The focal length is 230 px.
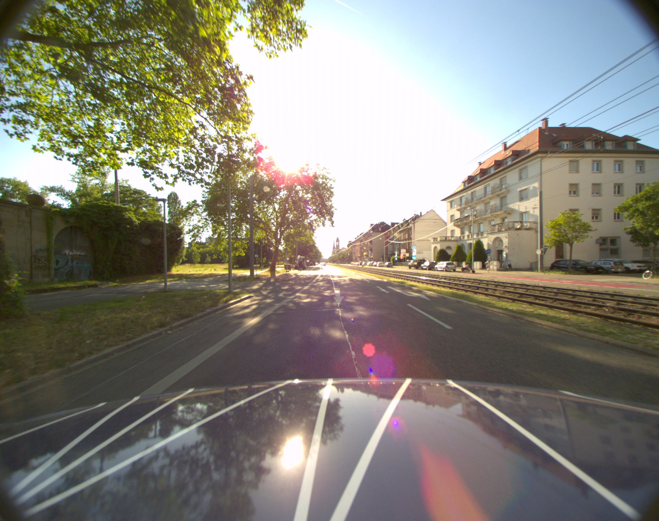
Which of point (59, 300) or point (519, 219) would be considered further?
point (519, 219)

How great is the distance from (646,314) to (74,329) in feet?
49.2

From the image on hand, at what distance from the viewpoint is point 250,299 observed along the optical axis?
38.4 feet

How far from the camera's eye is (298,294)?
12.6 meters

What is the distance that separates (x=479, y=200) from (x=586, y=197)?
13.6 m

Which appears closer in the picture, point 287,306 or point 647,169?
point 287,306

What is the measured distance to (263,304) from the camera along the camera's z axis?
32.9 ft

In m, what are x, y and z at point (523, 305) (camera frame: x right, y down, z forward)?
(6.62, 1.44, 7.95)

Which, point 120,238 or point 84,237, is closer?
point 84,237

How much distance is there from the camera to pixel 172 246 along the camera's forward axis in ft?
81.4

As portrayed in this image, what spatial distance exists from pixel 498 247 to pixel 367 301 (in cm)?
3439

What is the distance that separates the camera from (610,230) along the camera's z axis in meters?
32.3

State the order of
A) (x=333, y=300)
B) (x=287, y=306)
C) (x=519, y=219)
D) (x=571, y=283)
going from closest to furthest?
(x=287, y=306) < (x=333, y=300) < (x=571, y=283) < (x=519, y=219)

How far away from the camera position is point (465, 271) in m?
30.5

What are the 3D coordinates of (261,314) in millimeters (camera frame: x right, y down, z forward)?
(-2382, 1762, 7972)

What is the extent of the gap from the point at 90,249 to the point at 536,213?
49.1 metres

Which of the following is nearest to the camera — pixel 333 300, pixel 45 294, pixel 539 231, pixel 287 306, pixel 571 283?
pixel 287 306

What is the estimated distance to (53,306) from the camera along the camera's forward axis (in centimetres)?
866

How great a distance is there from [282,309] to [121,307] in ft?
18.4

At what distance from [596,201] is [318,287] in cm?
4237

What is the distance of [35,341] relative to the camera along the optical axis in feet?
15.2

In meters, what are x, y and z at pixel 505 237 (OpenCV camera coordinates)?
(24.65, -3.57, 32.62)

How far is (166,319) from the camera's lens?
675 centimetres
